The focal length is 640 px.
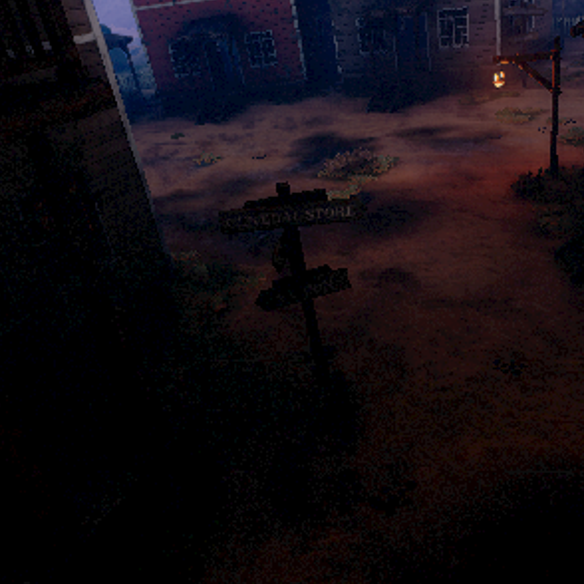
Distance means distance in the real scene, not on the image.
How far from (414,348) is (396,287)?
2.40 meters

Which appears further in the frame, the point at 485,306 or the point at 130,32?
the point at 130,32

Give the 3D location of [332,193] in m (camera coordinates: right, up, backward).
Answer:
(1.26, 2.73, -18.39)

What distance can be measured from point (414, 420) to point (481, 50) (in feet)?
76.1

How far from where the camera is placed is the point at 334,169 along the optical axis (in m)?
20.2

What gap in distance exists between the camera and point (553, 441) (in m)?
7.55

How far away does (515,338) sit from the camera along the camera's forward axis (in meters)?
9.88

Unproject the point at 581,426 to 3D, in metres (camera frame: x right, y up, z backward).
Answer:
(3.76, -1.74, -7.72)

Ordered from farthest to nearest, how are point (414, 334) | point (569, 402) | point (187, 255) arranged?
point (187, 255) → point (414, 334) → point (569, 402)

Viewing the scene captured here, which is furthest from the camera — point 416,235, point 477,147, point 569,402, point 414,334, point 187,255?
point 477,147

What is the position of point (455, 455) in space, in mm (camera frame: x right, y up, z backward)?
(2098, -2087, -7721)

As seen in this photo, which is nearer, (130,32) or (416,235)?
(416,235)

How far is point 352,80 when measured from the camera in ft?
104

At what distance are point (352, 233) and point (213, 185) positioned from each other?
24.2 ft

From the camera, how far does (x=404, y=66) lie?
3127 centimetres

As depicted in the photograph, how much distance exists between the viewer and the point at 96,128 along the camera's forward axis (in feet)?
35.0

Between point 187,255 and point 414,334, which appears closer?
point 414,334

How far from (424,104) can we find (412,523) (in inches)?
930

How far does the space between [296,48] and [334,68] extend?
6326 mm

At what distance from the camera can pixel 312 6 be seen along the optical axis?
34386 mm

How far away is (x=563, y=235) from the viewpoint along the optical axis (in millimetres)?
13101

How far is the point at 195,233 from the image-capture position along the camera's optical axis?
17.4 m

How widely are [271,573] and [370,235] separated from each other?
968 centimetres
